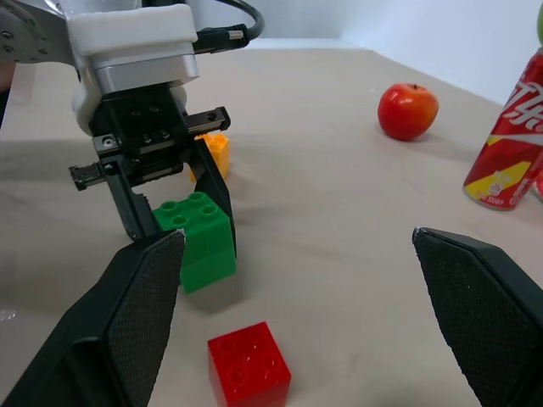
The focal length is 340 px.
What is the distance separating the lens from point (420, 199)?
337 mm

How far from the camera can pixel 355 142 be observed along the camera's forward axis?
0.427 metres

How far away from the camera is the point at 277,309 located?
0.712 ft

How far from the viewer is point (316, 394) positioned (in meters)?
0.178

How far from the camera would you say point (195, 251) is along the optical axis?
0.578 ft

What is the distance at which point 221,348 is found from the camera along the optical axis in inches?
6.07

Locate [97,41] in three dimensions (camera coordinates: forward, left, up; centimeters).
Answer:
(14.0, 7.2, 6.8)

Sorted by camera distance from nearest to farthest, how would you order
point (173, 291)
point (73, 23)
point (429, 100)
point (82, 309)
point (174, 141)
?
1. point (82, 309)
2. point (173, 291)
3. point (73, 23)
4. point (174, 141)
5. point (429, 100)

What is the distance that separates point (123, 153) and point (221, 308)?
0.362 feet

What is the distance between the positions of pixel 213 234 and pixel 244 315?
2.59 inches

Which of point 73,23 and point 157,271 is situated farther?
point 73,23

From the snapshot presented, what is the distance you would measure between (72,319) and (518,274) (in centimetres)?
8.7

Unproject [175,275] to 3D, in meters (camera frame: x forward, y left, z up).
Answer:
(0.093, 0.026, -0.020)

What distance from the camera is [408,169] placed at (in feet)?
1.262

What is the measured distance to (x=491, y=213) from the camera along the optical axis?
1.084ft

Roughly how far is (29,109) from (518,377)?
0.520 m

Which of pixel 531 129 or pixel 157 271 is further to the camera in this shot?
pixel 531 129

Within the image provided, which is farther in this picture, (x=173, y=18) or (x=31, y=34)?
(x=31, y=34)

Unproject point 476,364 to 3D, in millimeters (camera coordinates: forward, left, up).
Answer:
(73, -45, -35)

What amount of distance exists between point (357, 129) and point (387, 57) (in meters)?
0.482

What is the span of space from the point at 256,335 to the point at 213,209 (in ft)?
0.221

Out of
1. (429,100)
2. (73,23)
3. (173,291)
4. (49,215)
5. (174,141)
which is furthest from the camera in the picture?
(429,100)

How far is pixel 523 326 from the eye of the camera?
0.197ft
